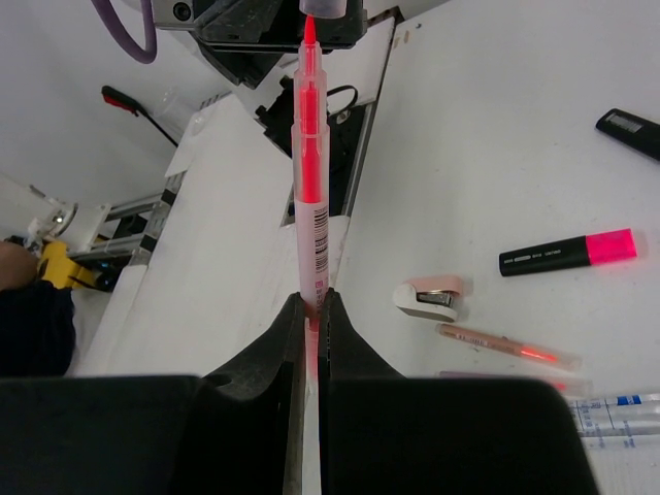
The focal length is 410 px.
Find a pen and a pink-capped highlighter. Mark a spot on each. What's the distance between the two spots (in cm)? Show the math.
Pen: at (528, 351), depth ≈ 33.9 cm
Pink-capped highlighter: at (611, 246), depth ≈ 32.7 cm
Offset in the image plane ≈ 10.6 cm
Depth offset = 33.9 - 32.7 = 1.2 cm
Total distance = √(offset in the image plane² + depth offset²) = √(10.6² + 1.2²) = 10.7 cm
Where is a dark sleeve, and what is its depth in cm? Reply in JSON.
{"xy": [37, 334], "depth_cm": 106.1}
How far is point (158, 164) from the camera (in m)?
1.39
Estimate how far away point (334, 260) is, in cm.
52.8
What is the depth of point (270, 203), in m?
0.67
